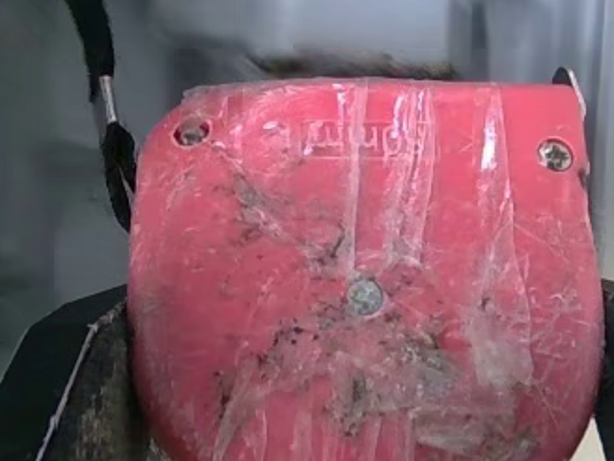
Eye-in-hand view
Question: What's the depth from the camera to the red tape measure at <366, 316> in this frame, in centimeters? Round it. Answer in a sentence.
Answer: The camera is separated from the red tape measure at <366, 316> by 8 cm.

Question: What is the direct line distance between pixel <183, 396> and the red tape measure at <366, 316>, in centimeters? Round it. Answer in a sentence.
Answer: Pixel <183, 396> and the red tape measure at <366, 316> sit about 2 cm from each other.

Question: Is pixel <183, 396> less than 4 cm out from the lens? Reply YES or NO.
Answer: NO.

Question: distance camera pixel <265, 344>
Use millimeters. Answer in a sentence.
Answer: Along the camera's viewing axis, pixel <265, 344> is 83 mm out.

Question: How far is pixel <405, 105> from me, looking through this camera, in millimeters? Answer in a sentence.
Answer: From where the picture was taken, pixel <405, 105> is about 91 mm away.

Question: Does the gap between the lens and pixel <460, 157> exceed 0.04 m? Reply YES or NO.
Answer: YES.

